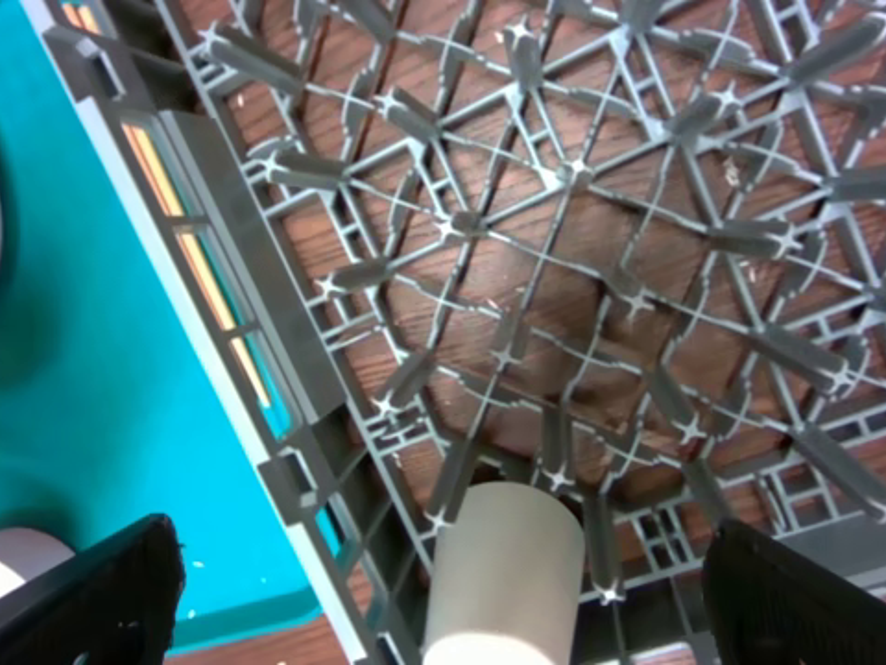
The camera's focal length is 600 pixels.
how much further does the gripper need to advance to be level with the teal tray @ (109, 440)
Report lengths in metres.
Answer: 0.24 m
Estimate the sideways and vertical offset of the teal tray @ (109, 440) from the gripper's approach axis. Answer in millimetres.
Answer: Left by 209 mm, down by 147 mm
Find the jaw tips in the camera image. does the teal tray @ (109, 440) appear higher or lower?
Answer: Higher
